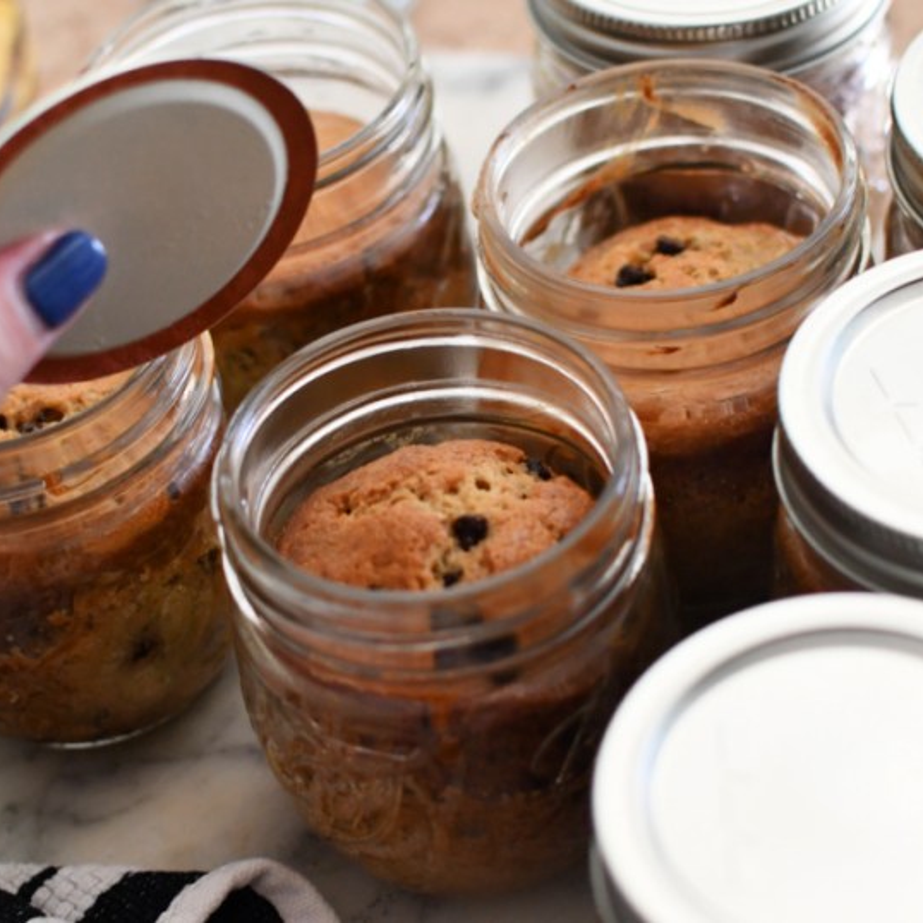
Need depth of pixel <839, 424> from the camera.

Roughly 41.4 cm.

Give an estimate of the distance between the jar lid at <144, 201> and the glass jar at <458, 657>.

Roughly 8.8 cm.

Guess how far the glass jar at <458, 657> is from the lens.

Roughly 41.0 cm.

From the camera, how far is the jar lid at <144, 201>?

Roughly 42.7 cm.

Depth to pixel <697, 381>, please.

Roughly 45.5 cm.

